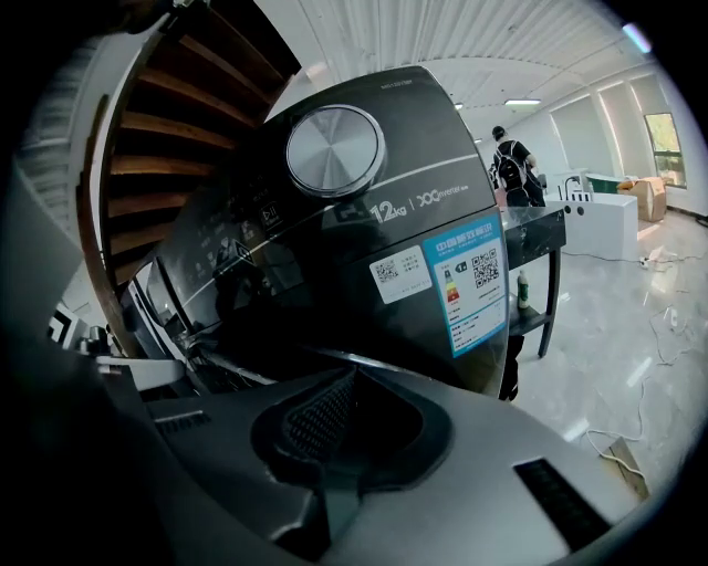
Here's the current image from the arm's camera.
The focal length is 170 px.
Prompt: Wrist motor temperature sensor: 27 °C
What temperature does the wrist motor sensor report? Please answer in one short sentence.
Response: The wrist motor sensor reports a temperature of 27 °C.

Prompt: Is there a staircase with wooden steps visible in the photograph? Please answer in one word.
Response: Yes

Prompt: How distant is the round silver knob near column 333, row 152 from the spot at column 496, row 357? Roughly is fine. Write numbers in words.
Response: Twenty-four centimetres

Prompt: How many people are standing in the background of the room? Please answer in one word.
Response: One

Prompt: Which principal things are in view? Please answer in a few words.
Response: Dark appliance, stairs, person, tables, boxes, bottle, cables

